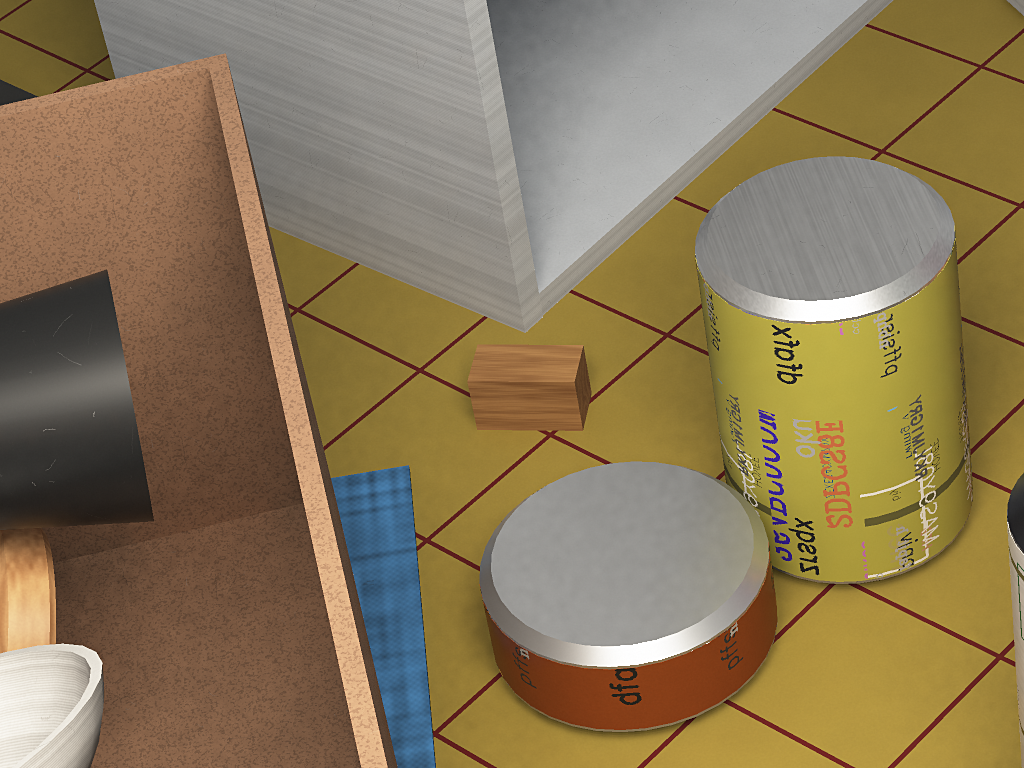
the can near (629, 596) depth (from camera) ... 0.903 m.
distance camera to the block near (530, 387) ... 1.005 m.
the spot at (246, 123) distance from viewpoint ... 1.091 m.
line length the block near (530, 387) to the can near (629, 596) ... 0.121 m.
the spot at (514, 361) range from camera ... 1.012 m.
camera-to-spot at (682, 150) distance ... 1.103 m.
viewer distance to the spot at (257, 647) ... 0.952 m.
the spot at (367, 50) depth from viewpoint ... 1.018 m.
